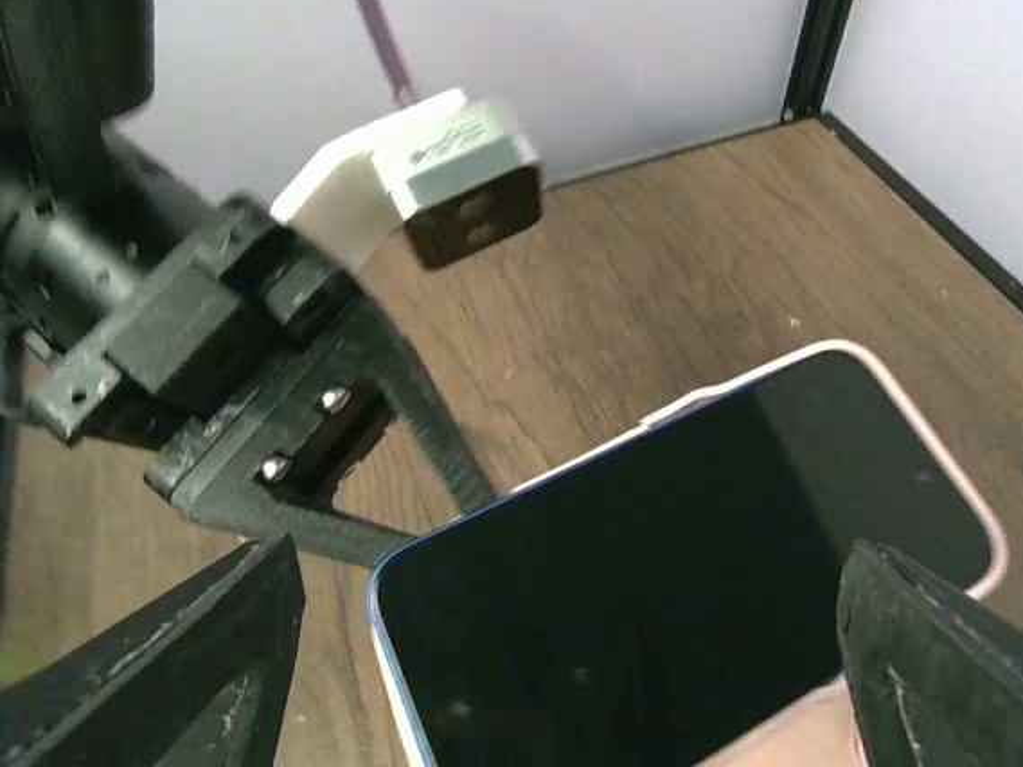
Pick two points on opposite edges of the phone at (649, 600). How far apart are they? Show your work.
Actual size ≈ 15.1 cm
Endpoints: (401, 734), (940, 445)
Apparent size = √((940 − 401)² + (734 − 445)²) = 612 px
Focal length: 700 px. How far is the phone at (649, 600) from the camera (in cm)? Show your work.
Distance from the camera = focal length × actual size / apparent size = 700 × 15.1 / 612 = 17.3 cm
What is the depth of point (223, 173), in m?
0.567
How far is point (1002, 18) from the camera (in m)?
0.511
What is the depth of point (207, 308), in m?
0.150
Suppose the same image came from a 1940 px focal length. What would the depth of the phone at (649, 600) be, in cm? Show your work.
Distance from the camera = focal length × actual size / apparent size = 1940 × 15.1 / 612 = 47.9 cm
